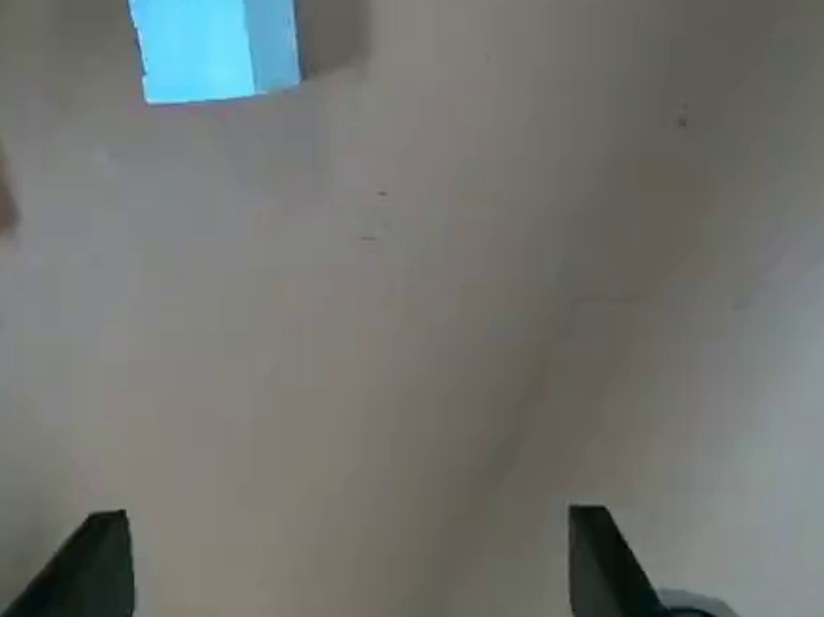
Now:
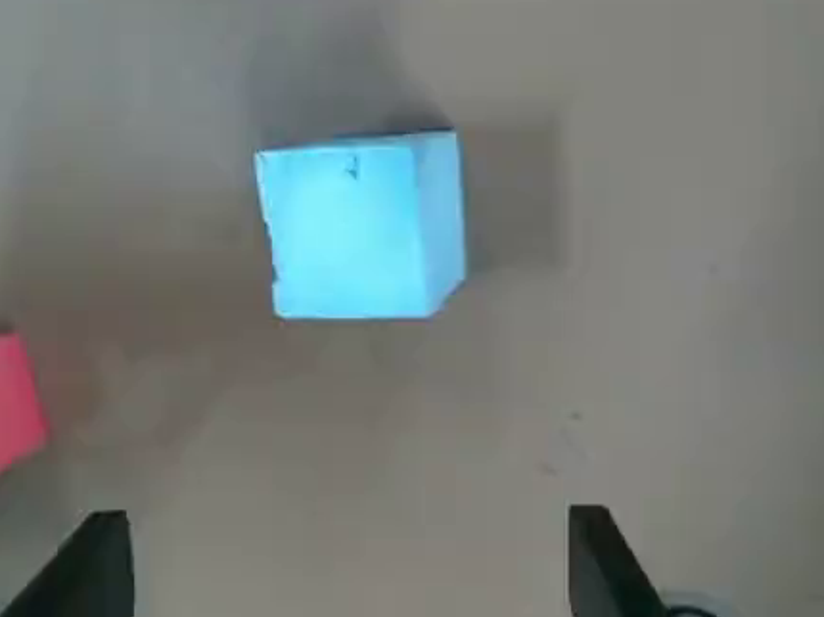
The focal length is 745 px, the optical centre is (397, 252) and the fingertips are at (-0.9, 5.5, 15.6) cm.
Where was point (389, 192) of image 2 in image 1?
out of view
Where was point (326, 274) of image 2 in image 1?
[180, 68]
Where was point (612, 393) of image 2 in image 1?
[411, 169]
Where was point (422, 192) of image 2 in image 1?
out of view
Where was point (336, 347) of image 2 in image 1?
[195, 128]
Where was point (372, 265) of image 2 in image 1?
[213, 59]
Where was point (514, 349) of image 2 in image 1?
[338, 138]
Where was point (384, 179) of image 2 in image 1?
out of view
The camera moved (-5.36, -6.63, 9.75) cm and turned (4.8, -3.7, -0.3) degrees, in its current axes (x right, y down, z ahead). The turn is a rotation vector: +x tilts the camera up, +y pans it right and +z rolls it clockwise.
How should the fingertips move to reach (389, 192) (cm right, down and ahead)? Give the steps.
Same point in image 1: out of view, so can't triangulate
Depth by eye ≈ 25.1 cm
Right of the camera = (x − centre x) × depth ÷ focal length = (389 − 397) × 25.1 ÷ 745 = -0.3 cm
Down from the camera = (y − centre y) × depth ÷ focal length = (192 − 252) × 25.1 ÷ 745 = -2.0 cm
Offset = (right, down, depth) − fingertips = (-0.3, -2.0, 25.1) − (-0.9, 5.5, 15.6) = (0.6, -7.5, 9.5) cm
Would closing now pinch that exact spot? no
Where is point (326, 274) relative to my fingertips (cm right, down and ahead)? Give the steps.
Same point in image 1: (180, 68)
Lens distortion: small
With the camera's turn undone = (180, 68) rotated by (-4.8, 3.7, 0.3) degrees = (235, 135)
Shift in y = 135 − 274 = -139 px
Pixels from centre = 135 − 252 = -117 px
Depth = (focal length × move down − pixels from centre × move ahead) ÷ shift = (745 × (-6.63) − (-117) × 9.75) ÷ (-139) = (-4939.35 − (-1140.75)) ÷ (-139) = -3798.6 ÷ (-139) = 27.3 cm
Right of the camera = (x − centre x) × depth ÷ focal length = (326 − 397) × 27.3 ÷ 745 = -2.6 cm
Down from the camera = (y − centre y) × depth ÷ focal length = (274 − 252) × 27.3 ÷ 745 = 0.8 cm
Offset = (right, down, depth) − fingertips = (-2.6, 0.8, 27.3) − (-0.9, 5.5, 15.6) = (-1.7, -4.7, 11.7) cm
Would closing now pinch that exact spot? no
